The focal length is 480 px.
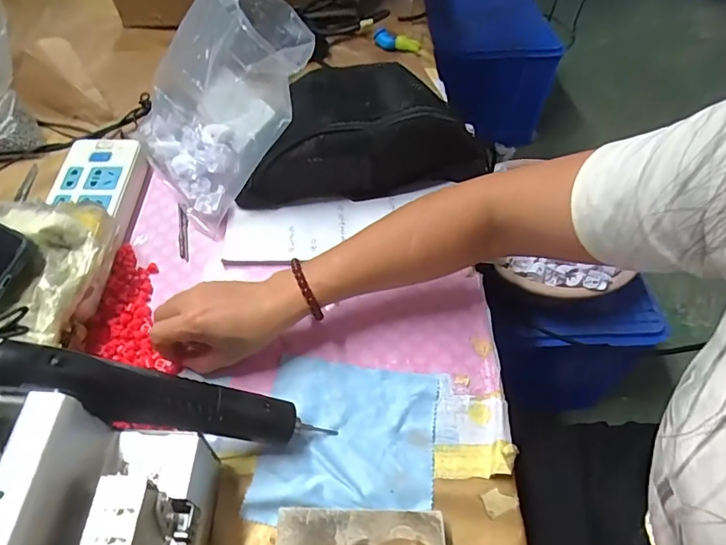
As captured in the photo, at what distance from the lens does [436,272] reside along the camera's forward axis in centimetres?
41.1

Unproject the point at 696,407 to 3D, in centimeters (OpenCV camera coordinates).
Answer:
(17.4, 7.0, 25.5)

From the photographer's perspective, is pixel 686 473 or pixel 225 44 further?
pixel 225 44

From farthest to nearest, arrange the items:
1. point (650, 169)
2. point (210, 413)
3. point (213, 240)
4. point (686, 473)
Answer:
point (213, 240)
point (210, 413)
point (650, 169)
point (686, 473)

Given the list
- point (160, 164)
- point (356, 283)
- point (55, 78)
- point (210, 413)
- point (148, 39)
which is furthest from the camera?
point (148, 39)

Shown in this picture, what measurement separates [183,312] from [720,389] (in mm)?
349

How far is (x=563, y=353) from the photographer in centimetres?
96.3

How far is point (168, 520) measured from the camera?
0.277m

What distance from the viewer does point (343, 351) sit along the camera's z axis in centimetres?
43.2

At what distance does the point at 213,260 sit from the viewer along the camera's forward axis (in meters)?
0.507

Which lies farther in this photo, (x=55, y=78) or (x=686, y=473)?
(x=55, y=78)

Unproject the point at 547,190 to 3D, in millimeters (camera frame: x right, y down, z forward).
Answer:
(134, -59, 356)

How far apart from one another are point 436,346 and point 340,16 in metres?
0.636

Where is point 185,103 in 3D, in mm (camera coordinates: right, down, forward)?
(-209, -199, 563)

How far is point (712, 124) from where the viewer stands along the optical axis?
25.1 cm

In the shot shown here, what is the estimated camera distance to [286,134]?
0.504 m

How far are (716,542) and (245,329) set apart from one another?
0.310 m

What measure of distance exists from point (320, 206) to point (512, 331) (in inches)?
20.93

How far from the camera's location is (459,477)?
1.229 ft

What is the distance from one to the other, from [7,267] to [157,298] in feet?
0.412

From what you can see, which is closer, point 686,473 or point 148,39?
point 686,473

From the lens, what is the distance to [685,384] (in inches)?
10.76

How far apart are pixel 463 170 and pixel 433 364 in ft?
0.823
